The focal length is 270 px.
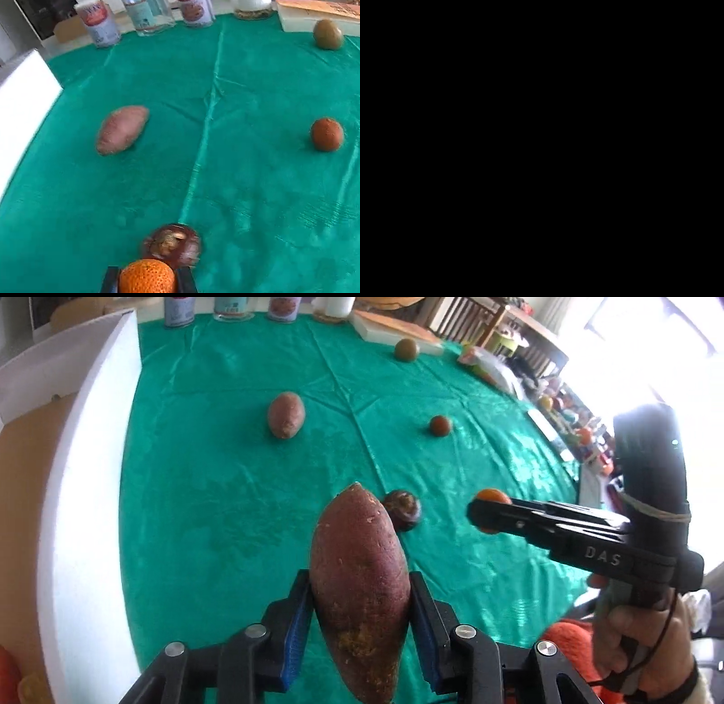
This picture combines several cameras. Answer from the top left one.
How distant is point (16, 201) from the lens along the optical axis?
289 mm

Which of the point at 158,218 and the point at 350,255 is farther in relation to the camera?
the point at 158,218

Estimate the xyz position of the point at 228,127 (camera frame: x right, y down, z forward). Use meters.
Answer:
(0.049, -0.021, 0.276)

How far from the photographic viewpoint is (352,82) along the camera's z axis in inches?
11.19

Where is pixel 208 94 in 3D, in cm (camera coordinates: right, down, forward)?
(3.6, -6.5, 32.7)

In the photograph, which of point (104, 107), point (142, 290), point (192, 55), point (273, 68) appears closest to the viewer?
point (142, 290)

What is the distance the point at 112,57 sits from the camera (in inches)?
19.94

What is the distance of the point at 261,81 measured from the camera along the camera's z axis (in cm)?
32.1

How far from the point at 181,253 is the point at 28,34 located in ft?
15.83

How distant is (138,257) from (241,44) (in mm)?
354

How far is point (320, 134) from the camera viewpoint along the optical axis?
0.711 feet

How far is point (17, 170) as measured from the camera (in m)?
0.33

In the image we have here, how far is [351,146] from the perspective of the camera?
0.22 metres

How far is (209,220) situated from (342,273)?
0.369ft

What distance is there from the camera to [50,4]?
2779 mm

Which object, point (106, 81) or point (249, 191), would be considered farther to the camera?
point (106, 81)

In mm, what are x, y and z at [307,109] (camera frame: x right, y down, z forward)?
(137, -45, 268)

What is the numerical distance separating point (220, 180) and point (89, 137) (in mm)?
185

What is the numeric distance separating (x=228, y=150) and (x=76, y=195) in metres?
0.16

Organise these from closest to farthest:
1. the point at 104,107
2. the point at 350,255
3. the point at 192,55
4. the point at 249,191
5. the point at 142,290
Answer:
the point at 142,290 → the point at 350,255 → the point at 249,191 → the point at 104,107 → the point at 192,55

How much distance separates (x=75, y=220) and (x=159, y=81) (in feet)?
0.74

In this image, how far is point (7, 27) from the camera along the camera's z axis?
359.0 cm

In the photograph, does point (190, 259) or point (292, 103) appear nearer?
point (190, 259)
